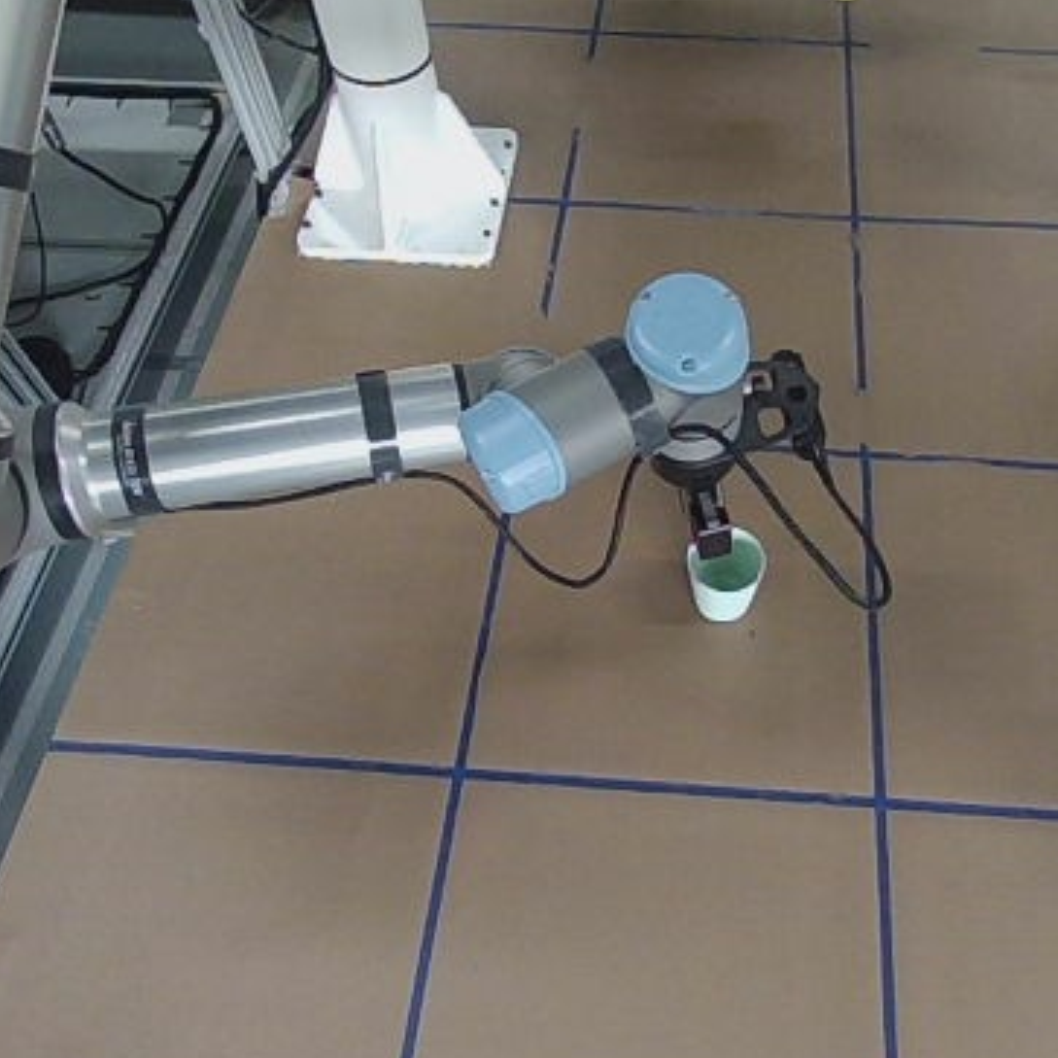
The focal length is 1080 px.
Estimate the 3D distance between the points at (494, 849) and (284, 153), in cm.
94.9
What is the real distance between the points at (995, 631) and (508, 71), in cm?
110.8
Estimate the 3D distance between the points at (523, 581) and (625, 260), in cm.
49.3
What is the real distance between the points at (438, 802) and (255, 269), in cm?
76.6
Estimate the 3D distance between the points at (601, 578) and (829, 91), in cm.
90.1
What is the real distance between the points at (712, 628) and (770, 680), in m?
0.08
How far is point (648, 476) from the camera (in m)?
1.22
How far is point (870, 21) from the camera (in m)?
1.73
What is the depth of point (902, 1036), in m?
0.90
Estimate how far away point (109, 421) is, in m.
0.73
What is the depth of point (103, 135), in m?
2.68
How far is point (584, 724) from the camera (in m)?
1.05
